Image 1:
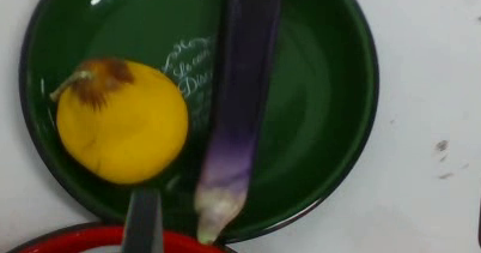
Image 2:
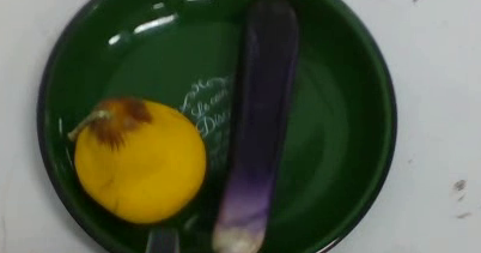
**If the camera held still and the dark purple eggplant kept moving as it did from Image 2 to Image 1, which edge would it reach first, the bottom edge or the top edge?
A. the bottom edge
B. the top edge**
B.

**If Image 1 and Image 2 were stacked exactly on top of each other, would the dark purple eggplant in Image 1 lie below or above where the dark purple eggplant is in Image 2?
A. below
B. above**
B.

